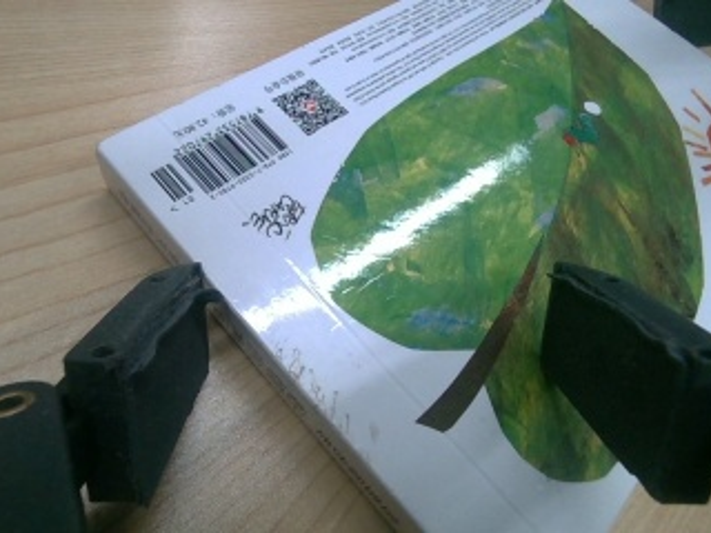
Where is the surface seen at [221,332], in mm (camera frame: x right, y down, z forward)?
(-27, 13, 95)

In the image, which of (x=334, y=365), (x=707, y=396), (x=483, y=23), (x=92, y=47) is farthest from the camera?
(x=483, y=23)

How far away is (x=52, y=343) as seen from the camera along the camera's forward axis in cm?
9.3

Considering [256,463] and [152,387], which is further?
[256,463]

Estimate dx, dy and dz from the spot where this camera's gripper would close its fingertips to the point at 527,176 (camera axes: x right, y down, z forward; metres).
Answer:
(0.040, -0.029, 0.010)

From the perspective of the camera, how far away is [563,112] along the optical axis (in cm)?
14.5

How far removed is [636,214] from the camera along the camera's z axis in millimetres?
131

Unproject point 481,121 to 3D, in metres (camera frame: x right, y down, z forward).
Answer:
(0.033, -0.039, 0.131)

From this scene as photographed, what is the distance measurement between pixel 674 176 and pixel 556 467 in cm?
10.2

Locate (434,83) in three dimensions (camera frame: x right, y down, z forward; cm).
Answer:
(2.2, -5.2, 13.7)

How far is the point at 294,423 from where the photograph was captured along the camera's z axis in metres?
0.103

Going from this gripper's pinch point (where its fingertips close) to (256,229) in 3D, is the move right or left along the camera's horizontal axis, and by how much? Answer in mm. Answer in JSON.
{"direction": "left", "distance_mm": 23}

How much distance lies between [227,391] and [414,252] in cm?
4.9

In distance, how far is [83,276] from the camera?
10.2 cm

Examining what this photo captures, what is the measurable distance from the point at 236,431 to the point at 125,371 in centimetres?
4.3

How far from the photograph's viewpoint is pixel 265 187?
9.9cm

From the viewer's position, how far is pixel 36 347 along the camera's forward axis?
3.59 inches

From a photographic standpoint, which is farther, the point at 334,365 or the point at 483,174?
the point at 483,174

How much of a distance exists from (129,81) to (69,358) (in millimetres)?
110

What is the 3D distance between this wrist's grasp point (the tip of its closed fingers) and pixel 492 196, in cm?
3.7

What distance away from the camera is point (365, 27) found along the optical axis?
146mm

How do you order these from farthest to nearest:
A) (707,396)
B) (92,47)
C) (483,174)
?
(92,47) → (483,174) → (707,396)

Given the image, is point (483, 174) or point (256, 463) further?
point (483, 174)

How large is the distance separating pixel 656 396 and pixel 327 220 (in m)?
0.062

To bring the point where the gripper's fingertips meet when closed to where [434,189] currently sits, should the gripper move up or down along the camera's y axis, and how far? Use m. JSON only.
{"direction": "up", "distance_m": 0.024}

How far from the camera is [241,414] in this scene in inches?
3.92
